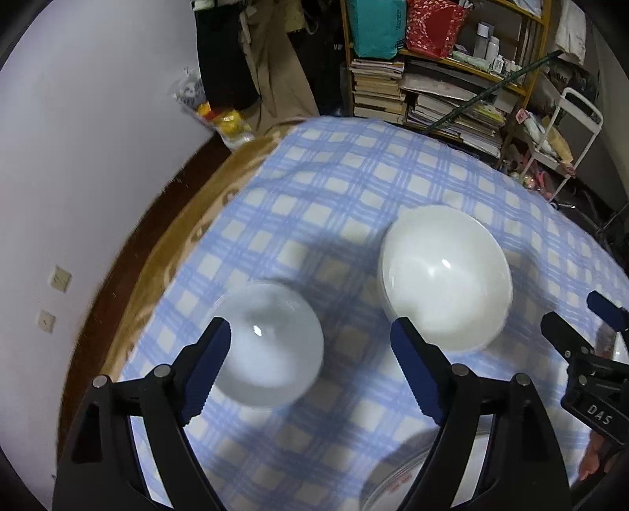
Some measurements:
**Question:** Estimate how far the spot at (185, 119) lies from the round table at pixel (165, 252) in the physical scene. I need it in m.
**Answer:** 0.753

**Question:** Work out how far the round table at pixel (165, 252) is from the camera's viewpoint. I need it in m.
**Answer:** 0.418

**Question:** Tell me the distance from the viewpoint to the large white bowl at pixel (446, 277). I need it in m.
**Answer:** 0.237

**Question:** What's the z-distance of the spot at (332, 136) from the camera, in m?
**Answer:** 0.371

**Question:** Roughly how far is the spot at (265, 254) from the spot at (227, 114) in the actual scene, in m?
**Answer:** 0.813

**Question:** Find which of the spot at (297, 227) and the spot at (185, 119) lies farther from the camera.
**Answer:** spot at (185, 119)

**Question:** From where the camera is, is the spot at (377, 438) the more distant one compared to the spot at (227, 114)? Write 1 for yes and 0 for no.
**Answer:** 0

**Question:** What is the distance between the spot at (377, 438) and the large white bowl at pixel (446, 277), measured point to point, in m?
**Answer:** 0.185

